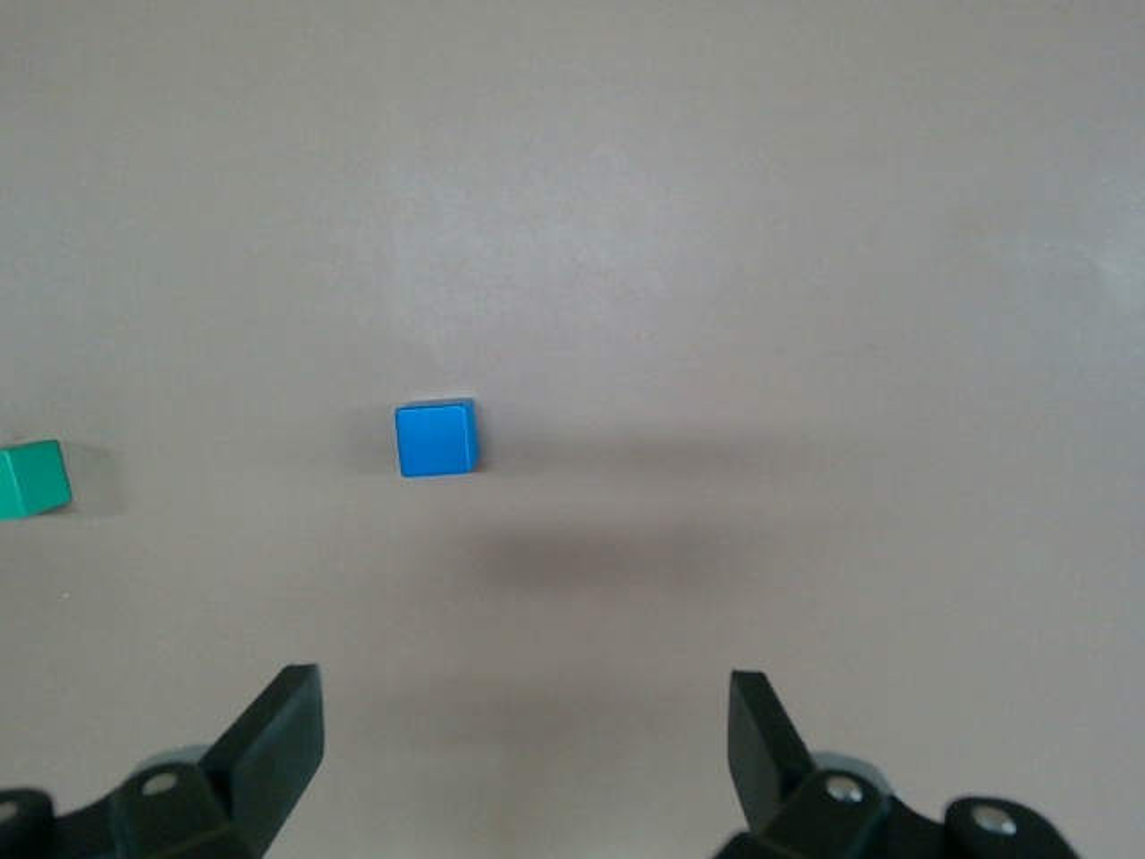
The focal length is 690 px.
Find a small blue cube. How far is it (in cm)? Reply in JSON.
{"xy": [439, 428], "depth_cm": 48.7}
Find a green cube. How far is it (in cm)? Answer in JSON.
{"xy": [33, 478], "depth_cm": 50.0}
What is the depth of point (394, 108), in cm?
49.8
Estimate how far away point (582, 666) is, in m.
0.566
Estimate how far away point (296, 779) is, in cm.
13.4
